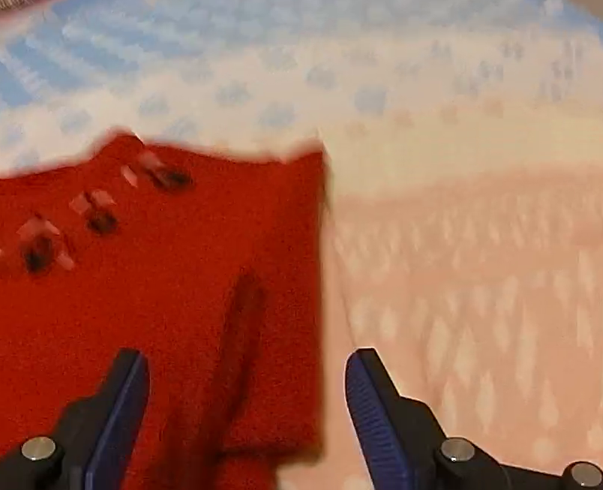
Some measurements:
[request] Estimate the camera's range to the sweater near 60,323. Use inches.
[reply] 7.5 in
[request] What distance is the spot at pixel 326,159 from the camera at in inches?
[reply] 11.0 in
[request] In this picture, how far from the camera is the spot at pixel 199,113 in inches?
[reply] 13.5 in
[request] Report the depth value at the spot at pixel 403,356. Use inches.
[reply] 6.9 in
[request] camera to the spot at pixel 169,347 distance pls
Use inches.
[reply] 6.6 in
